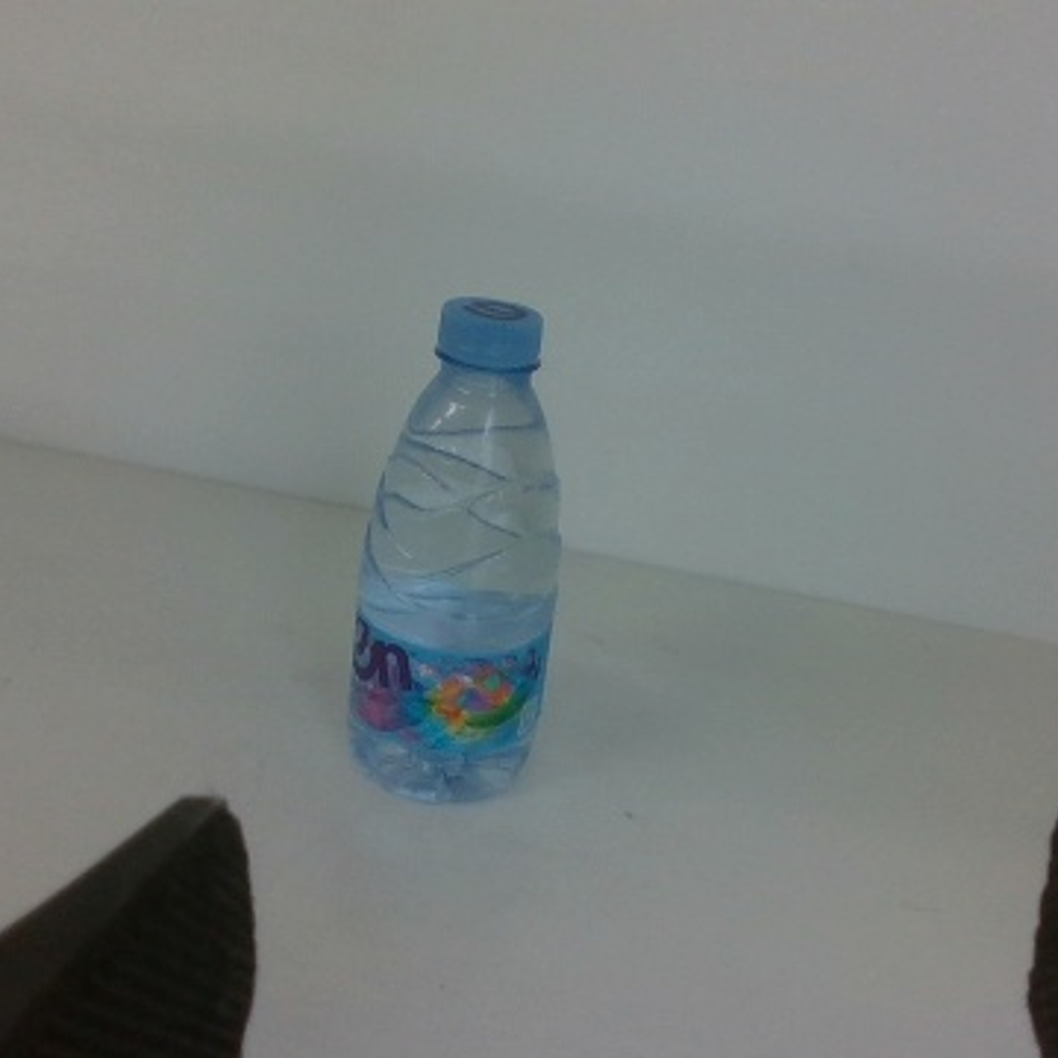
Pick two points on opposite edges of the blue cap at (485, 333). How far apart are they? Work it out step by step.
Real span ~ 3.0 cm
Endpoints: (442, 329), (538, 339)
Span in the image = sqrt((538 - 442)**2 + (339 - 329)**2) = 97 px
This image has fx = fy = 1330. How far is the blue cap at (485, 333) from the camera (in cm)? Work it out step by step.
Depth = focal length * real span / span in the image = 1330 * 3.0 / 97 = 41.1 cm
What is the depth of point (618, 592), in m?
0.65
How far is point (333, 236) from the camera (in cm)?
64.1
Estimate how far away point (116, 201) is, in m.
0.65
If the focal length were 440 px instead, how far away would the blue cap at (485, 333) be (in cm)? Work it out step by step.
Depth = focal length * real span / span in the image = 440 * 3.0 / 97 = 13.6 cm
